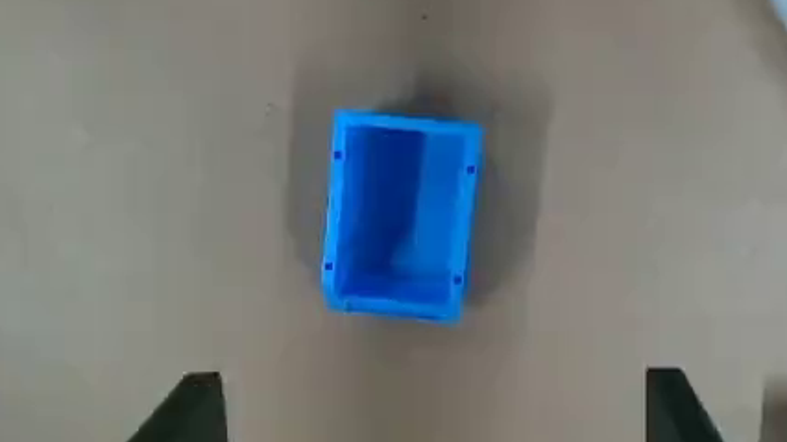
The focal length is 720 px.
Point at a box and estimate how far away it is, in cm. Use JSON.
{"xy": [401, 171], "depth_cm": 62.8}
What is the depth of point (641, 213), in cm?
63.3
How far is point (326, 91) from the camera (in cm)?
62.2
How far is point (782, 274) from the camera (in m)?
0.639
